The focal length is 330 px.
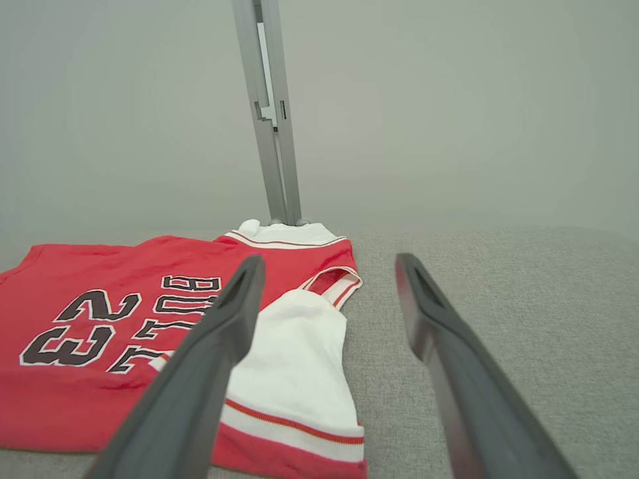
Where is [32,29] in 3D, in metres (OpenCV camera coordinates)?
(-0.592, -0.434, 0.645)

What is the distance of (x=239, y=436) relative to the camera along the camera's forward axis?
0.19 metres

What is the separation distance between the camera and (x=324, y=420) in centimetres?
18.8

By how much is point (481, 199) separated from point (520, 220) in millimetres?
100

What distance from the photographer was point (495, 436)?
5.7cm

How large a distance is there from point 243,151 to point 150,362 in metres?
0.55

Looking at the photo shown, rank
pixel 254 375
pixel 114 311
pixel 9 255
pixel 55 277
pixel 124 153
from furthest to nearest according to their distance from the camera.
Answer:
pixel 124 153 > pixel 9 255 > pixel 55 277 > pixel 114 311 > pixel 254 375

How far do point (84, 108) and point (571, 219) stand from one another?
1086 mm

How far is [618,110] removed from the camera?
0.58 m

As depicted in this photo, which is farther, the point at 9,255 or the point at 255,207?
the point at 255,207

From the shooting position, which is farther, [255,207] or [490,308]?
[255,207]

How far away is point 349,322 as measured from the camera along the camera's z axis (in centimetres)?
28.5

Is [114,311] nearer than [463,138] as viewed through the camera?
Yes

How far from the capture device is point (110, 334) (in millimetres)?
284

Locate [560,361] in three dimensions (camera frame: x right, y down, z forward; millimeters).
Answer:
(177, 90, 237)

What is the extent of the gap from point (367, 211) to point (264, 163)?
0.25m

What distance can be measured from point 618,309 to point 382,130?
48.7 centimetres

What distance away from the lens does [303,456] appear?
0.18 m

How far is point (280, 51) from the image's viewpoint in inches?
24.06

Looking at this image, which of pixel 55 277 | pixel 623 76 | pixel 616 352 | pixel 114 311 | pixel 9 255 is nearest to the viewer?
pixel 616 352

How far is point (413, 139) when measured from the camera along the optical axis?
2.152ft

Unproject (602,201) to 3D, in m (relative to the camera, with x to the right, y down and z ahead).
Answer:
(0.585, -0.078, 0.664)
